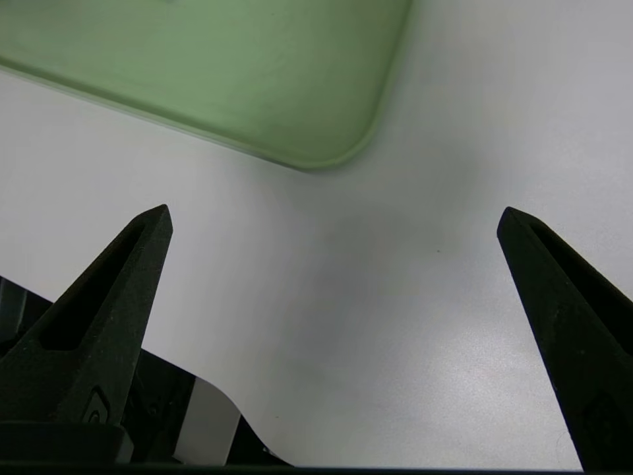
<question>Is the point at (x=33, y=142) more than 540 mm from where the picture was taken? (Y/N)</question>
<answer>N</answer>
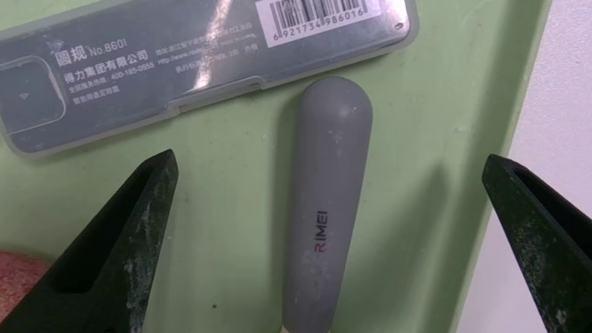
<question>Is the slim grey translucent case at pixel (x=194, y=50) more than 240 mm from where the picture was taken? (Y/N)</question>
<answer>N</answer>
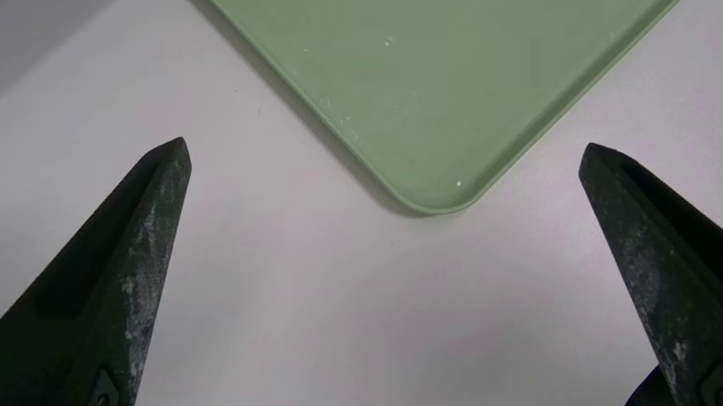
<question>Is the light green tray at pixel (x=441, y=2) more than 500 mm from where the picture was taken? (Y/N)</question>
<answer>N</answer>
